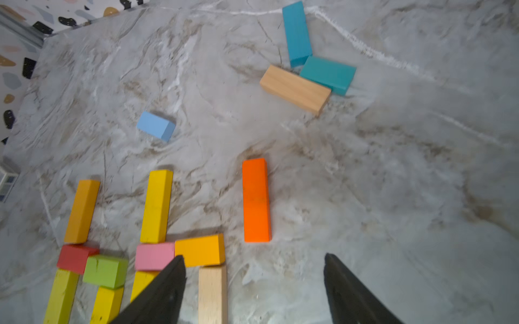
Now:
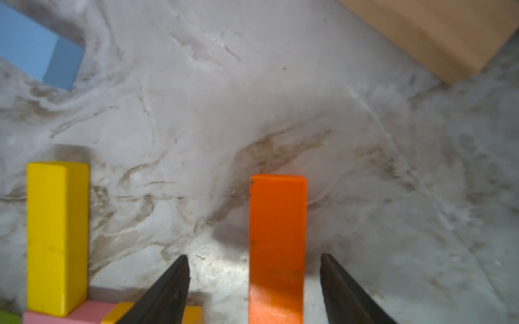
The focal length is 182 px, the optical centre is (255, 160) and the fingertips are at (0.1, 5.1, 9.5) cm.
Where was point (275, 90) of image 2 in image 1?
[252, 128]
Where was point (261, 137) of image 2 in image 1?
[247, 147]
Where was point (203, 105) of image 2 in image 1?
[223, 139]
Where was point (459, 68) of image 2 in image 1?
[313, 110]
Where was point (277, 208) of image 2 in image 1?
[253, 171]
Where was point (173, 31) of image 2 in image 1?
[211, 113]
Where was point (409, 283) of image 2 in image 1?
[319, 202]
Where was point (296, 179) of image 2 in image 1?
[260, 159]
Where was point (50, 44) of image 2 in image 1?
[166, 124]
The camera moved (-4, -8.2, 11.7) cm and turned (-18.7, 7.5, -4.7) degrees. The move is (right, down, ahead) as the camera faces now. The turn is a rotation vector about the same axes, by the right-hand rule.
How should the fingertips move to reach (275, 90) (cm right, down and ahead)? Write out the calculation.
In image 1: (252, 128)
Lens distortion: small
With the camera's turn undone = (252, 128) rotated by (18.7, -7.5, 4.7) degrees = (232, 58)
Shift in x = 232 - 275 = -43 px
Pixels from centre = 232 - 255 = -23 px
Depth = (focal length * move right - pixels from centre * move ahead) / shift = (182 * (-4) - (-23) * 11.7) / (-43) = (-728 - (-269.1)) / (-43) = -458.9 / (-43) = 10.7 cm
Right of the camera ≈ 1.1 cm
Down from the camera ≈ -3.9 cm
From the fingertips = (right, down, depth) - fingertips = (1.1, -3.9, 10.7) - (0.1, 5.1, 9.5) = (1.0, -9.0, 1.2) cm
If I closed now, would that point be between the fingertips? no
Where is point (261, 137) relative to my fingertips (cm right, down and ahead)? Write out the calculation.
In image 1: (247, 147)
Lens distortion: small
With the camera's turn undone = (247, 147) rotated by (18.7, -7.5, 4.7) degrees = (225, 81)
Shift in y = 81 - 137 = -56 px
Pixels from centre = 81 - 160 = -79 px
Depth = (focal length * move down - pixels from centre * move ahead) / shift = (182 * (-8.2) - (-79) * 11.7) / (-56) = (-1492.4 - (-924.3)) / (-56) = -568.1 / (-56) = 10.1 cm
Right of the camera = (x - centre x) * depth / focal length = (261 - 255) * 10.1 / 182 = 0.3 cm
Down from the camera = (y - centre y) * depth / focal length = (137 - 160) * 10.1 / 182 = -1.3 cm
From the fingertips = (right, down, depth) - fingertips = (0.3, -1.3, 10.1) - (0.1, 5.1, 9.5) = (0.2, -6.4, 0.6) cm
If I closed now, would that point be between the fingertips? no
